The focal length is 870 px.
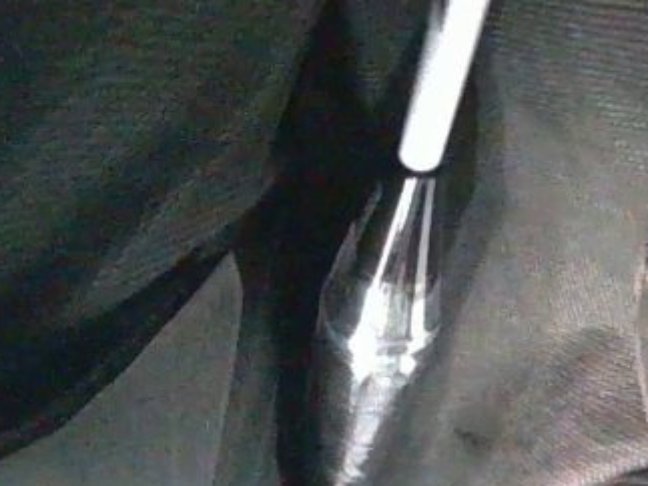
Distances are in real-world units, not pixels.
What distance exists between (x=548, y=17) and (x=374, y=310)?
0.236 feet

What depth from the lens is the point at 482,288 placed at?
0.566 feet

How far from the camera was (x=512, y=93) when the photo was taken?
141 mm

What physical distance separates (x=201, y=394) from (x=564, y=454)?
92 mm

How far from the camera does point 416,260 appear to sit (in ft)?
0.543

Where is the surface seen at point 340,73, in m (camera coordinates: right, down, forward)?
(0.003, -0.029, 0.147)

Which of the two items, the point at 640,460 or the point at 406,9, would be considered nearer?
the point at 406,9

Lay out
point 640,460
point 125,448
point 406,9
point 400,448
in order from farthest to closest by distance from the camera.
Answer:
point 400,448 → point 640,460 → point 406,9 → point 125,448

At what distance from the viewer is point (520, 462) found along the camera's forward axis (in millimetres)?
197

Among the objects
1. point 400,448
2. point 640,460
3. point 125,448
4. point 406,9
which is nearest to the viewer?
point 125,448

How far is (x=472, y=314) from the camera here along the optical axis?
17.9 centimetres

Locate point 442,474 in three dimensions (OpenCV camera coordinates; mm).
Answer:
(30, 57, 217)

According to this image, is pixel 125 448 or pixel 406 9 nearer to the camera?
pixel 125 448

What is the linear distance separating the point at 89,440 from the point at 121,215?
0.041 metres

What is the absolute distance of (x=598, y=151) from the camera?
5.32 inches

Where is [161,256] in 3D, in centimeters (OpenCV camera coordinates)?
(-2.4, 0.2, 13.8)

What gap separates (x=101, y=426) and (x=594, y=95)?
8.3cm

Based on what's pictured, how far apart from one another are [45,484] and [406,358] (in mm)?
110

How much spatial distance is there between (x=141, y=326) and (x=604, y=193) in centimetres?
7.6

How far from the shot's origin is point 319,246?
174 mm

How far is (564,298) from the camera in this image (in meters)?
0.161

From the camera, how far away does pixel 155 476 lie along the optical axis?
0.360 feet

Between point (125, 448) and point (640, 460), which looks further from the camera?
point (640, 460)
